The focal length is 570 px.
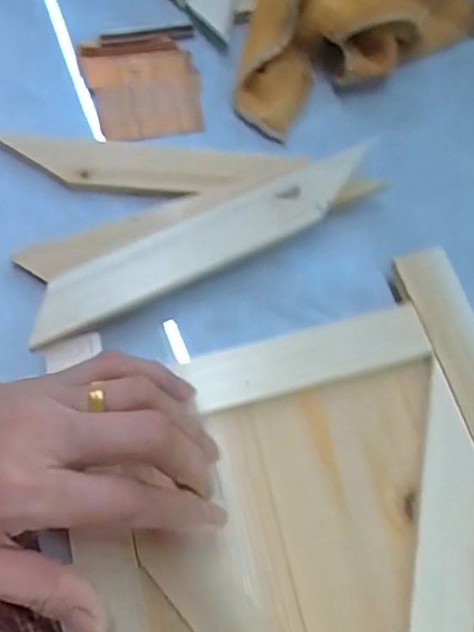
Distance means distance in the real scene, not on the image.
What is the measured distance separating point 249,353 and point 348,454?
6.7cm

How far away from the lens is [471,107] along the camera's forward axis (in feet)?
1.187

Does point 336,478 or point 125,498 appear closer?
point 125,498

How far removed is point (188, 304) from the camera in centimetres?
29.1

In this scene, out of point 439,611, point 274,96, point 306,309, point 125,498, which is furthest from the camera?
point 274,96

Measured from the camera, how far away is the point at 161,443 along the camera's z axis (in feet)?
0.666

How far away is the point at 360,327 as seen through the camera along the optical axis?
284 mm

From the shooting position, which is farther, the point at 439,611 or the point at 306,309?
the point at 306,309

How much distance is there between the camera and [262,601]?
0.788 feet

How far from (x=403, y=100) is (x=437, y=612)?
27.4cm

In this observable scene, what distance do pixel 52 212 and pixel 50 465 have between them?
16.4cm

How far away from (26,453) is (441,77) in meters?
0.320

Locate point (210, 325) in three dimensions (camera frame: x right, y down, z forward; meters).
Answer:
(-0.014, 0.005, 0.299)

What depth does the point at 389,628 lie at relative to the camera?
244 mm

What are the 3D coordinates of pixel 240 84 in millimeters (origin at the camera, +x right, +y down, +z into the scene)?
(2, -132, 338)

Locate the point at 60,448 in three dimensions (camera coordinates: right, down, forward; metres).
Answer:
(-0.064, 0.048, 0.202)

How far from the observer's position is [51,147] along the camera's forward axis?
0.320 m

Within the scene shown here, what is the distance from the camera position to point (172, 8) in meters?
0.365

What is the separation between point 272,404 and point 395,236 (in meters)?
0.119

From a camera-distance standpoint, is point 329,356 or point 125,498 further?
point 329,356

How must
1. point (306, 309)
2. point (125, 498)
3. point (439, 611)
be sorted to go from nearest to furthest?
point (125, 498) → point (439, 611) → point (306, 309)

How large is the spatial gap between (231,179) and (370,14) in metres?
0.120

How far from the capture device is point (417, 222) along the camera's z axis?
32.5 centimetres
